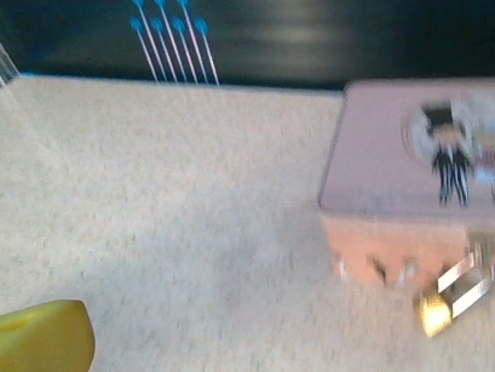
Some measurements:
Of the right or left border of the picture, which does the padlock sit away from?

Left

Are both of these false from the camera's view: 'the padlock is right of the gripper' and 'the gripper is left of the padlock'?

No

